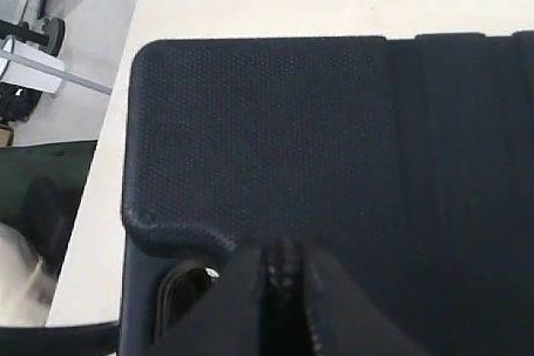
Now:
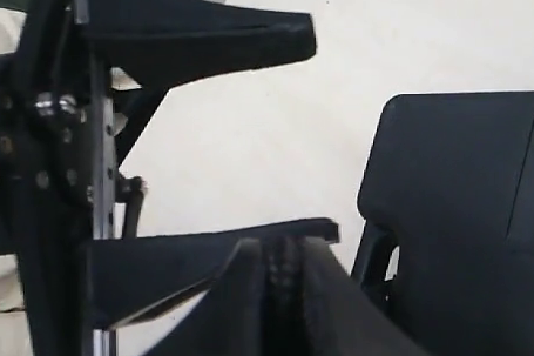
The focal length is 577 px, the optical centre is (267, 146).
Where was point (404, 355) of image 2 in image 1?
on the gripper
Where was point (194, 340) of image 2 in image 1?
on the gripper
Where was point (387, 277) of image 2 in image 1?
out of view
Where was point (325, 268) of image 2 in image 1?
on the gripper
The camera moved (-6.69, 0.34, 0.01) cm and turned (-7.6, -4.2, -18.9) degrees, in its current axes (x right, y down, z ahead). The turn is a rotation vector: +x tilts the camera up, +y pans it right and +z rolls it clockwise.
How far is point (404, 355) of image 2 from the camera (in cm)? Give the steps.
In image 1: it moves with the camera, so can't triangulate
Estimated depth: about 7.4 cm
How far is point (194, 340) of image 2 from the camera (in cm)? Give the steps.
In image 1: it moves with the camera, so can't triangulate
Estimated depth: about 7.7 cm
